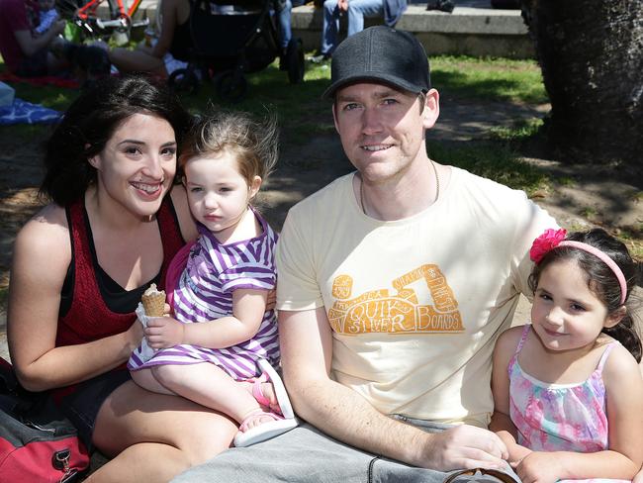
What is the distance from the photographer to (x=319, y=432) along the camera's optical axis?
2611mm

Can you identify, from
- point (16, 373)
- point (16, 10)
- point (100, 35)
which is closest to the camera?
point (16, 373)

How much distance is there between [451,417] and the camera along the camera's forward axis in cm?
252

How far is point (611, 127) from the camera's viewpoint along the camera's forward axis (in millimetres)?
5527

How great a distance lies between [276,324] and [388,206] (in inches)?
27.2

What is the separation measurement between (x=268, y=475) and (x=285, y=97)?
7.00 metres

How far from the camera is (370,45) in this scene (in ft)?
8.24

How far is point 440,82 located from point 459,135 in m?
2.31

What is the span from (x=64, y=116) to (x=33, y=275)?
0.57m

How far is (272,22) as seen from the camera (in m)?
9.48

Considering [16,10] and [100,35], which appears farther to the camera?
[100,35]

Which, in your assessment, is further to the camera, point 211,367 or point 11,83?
point 11,83

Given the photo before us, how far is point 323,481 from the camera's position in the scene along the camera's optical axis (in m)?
2.41

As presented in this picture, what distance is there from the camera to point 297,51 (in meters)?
9.46

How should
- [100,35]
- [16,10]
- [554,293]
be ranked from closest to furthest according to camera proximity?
[554,293]
[16,10]
[100,35]

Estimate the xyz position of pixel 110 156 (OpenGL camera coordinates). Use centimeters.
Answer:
(-72, 29, -275)

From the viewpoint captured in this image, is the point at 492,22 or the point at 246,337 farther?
the point at 492,22

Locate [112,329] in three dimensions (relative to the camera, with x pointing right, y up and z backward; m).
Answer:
(-0.74, -0.31, -2.88)

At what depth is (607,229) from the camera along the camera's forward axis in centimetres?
493

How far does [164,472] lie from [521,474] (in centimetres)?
109

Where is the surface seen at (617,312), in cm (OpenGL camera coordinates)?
(87, -21, -238)

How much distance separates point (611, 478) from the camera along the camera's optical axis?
2.32m

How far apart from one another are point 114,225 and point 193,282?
1.18 feet
